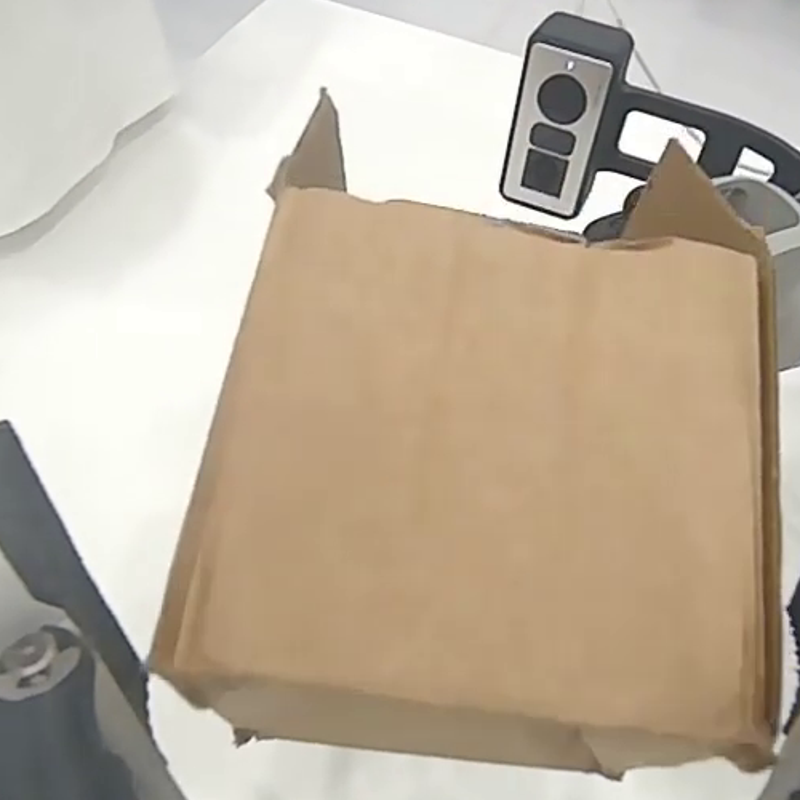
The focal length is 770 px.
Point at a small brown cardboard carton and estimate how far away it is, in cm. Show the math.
Pixel: (482, 514)
Opposite edges: (216, 411), (775, 465)
Span in pixels = sqrt((775 - 216)**2 + (465 - 411)**2) = 562 px
Real span ~ 7.5 cm
Distance = focal length * real span / span in pixels = 770 * 7.5 / 562 = 10.3 cm
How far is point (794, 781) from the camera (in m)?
0.08
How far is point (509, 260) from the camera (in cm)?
11.2
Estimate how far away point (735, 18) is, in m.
2.34
